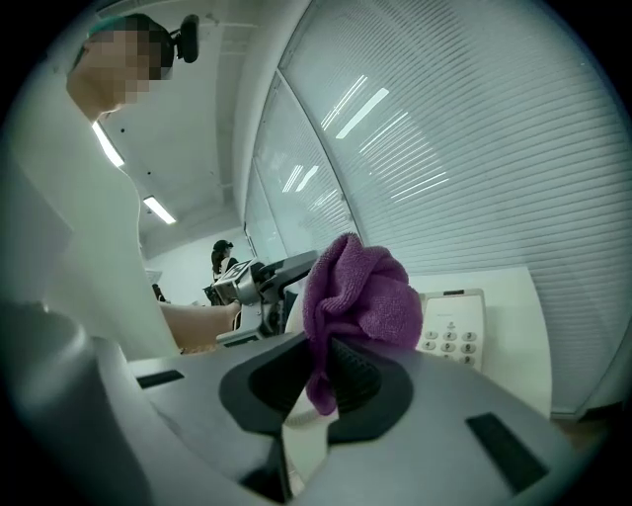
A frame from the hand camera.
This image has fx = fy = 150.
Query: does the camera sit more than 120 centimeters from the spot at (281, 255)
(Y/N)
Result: Y.
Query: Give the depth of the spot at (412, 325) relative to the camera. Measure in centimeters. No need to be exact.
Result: 8 centimeters, roughly.
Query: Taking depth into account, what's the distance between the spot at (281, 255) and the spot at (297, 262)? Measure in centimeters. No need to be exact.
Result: That's roughly 173 centimeters.
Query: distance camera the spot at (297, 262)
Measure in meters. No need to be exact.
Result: The depth is 0.21 meters.
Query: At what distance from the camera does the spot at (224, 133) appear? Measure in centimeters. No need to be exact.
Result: It's roughly 200 centimeters from the lens.
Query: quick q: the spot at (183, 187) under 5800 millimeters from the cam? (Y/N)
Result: Y.
